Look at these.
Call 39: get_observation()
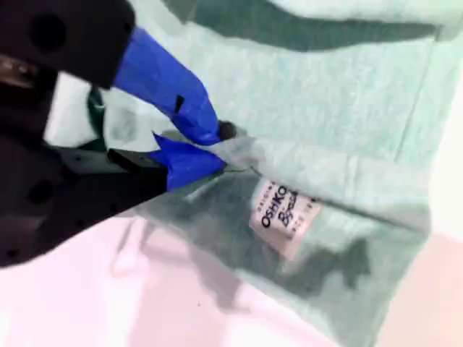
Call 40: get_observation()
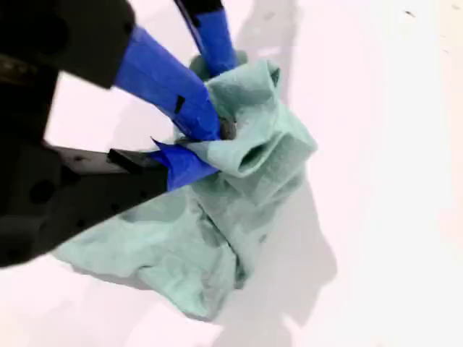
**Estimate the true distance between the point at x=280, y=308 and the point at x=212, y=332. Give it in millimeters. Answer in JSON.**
{"estimate_mm": 45}

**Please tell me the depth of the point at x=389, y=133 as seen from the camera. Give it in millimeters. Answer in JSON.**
{"estimate_mm": 175}

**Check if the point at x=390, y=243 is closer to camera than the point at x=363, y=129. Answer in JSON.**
{"estimate": true}

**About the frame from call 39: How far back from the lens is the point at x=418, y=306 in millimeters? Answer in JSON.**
{"estimate_mm": 92}

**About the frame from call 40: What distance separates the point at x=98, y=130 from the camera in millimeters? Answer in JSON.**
{"estimate_mm": 291}

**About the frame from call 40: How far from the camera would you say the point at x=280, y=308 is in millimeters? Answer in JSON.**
{"estimate_mm": 173}

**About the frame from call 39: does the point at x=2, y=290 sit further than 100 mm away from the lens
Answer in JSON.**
{"estimate": true}

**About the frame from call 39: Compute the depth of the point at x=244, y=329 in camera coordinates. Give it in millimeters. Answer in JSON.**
{"estimate_mm": 122}

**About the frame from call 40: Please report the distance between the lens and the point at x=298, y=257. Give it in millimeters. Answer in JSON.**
{"estimate_mm": 176}

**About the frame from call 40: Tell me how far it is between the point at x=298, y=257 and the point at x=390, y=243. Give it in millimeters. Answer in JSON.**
{"estimate_mm": 49}

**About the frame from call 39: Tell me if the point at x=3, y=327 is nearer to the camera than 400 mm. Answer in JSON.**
{"estimate": true}

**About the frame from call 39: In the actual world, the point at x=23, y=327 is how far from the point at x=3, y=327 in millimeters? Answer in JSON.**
{"estimate_mm": 26}

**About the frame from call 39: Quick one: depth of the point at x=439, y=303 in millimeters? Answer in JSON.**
{"estimate_mm": 89}

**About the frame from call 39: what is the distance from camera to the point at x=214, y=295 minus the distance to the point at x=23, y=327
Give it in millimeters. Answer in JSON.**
{"estimate_mm": -73}

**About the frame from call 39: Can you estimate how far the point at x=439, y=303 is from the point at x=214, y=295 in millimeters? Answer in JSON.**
{"estimate_mm": 80}

